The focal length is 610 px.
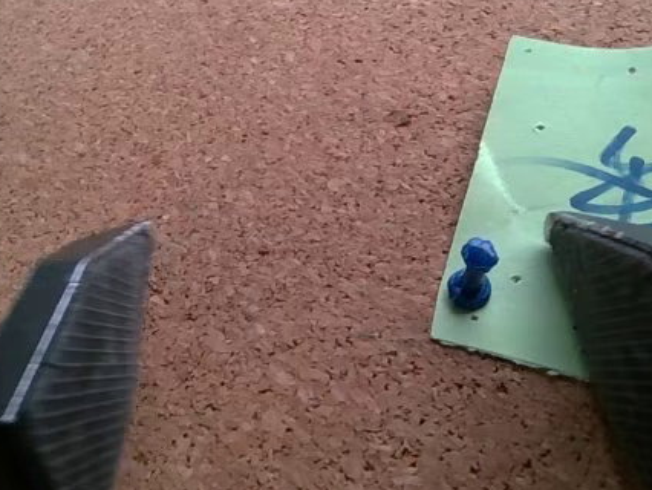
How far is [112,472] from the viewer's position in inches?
3.07

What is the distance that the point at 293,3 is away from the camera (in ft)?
0.526

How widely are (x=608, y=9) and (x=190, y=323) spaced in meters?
0.121

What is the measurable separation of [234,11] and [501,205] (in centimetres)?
9.3

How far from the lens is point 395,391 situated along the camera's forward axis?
0.314 feet

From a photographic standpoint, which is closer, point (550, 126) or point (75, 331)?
point (75, 331)

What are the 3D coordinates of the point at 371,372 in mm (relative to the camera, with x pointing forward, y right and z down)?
(98, 7, 20)

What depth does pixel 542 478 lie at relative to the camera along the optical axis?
0.285 ft

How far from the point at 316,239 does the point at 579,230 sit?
0.046m

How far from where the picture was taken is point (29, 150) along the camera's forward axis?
13.7cm

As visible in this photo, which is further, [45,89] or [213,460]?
[45,89]

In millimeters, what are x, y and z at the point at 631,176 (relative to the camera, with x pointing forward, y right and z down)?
(114, 56, -13)

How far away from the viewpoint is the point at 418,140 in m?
0.126

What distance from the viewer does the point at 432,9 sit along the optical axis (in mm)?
151

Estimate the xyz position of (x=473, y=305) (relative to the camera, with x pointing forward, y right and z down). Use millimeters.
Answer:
(102, 24, 10)

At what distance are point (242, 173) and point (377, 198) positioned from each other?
0.029 m

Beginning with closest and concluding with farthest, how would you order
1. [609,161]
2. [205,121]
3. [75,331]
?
[75,331], [609,161], [205,121]

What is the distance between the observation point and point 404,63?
5.53 inches

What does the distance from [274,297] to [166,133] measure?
2.06 inches

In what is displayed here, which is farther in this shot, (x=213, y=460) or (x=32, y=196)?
(x=32, y=196)

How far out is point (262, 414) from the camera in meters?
0.096

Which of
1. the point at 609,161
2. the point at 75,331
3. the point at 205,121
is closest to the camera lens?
the point at 75,331
